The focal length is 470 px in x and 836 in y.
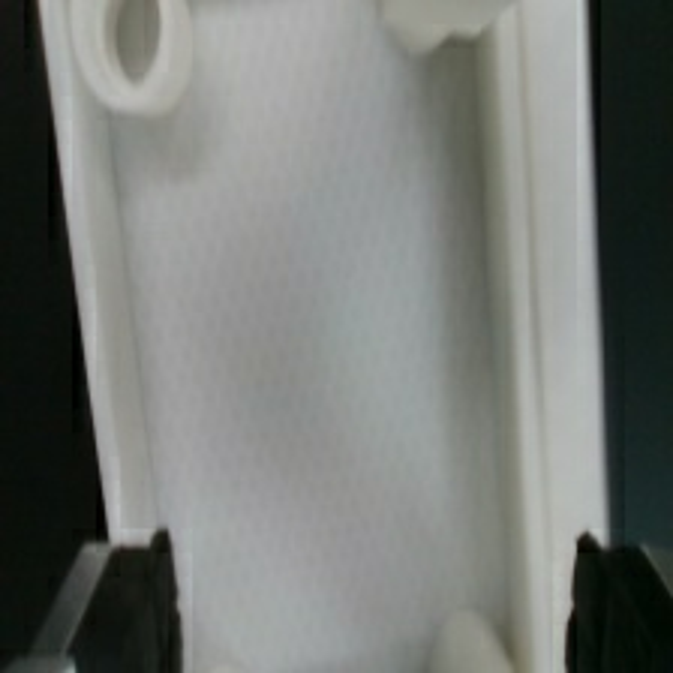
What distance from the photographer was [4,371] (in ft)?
0.616

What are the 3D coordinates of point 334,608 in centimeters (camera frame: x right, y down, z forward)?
(-0.3, 6.5, 19.8)

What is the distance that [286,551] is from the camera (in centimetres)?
19.5

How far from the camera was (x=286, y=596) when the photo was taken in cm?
19.7

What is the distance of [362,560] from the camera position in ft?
0.645

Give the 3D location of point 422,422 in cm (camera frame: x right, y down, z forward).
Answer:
(3.3, 2.1, 19.2)

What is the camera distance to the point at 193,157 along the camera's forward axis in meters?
0.181

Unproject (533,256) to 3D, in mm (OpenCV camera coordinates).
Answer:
(66, -14, 164)

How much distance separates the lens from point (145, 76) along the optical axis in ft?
0.533

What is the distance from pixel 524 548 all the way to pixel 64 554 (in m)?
0.183

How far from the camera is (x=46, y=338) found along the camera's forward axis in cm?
18.7

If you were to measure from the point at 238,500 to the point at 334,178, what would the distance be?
8.2 centimetres

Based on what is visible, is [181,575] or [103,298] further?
[181,575]

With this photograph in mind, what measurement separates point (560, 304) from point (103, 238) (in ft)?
0.528

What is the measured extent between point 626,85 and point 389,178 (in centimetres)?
9.4

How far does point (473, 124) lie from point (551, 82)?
31 mm

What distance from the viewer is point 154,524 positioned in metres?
0.191

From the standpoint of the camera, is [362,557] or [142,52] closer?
[142,52]

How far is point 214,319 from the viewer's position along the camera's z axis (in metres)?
0.186

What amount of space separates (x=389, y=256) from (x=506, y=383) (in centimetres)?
5.3
